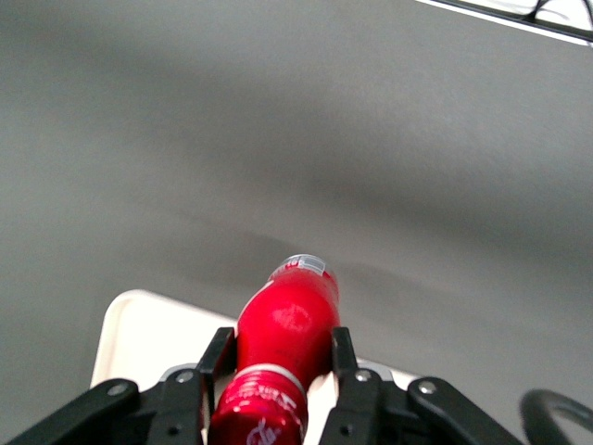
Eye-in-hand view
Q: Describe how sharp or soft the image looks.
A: Slightly soft and grainy
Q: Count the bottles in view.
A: One
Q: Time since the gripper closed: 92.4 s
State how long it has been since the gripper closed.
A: It has been 92.4 s since the gripper closed.
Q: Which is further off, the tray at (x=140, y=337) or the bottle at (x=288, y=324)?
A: The tray.
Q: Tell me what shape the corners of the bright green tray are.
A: The tray is off-white, not green; its visible corner is rounded.
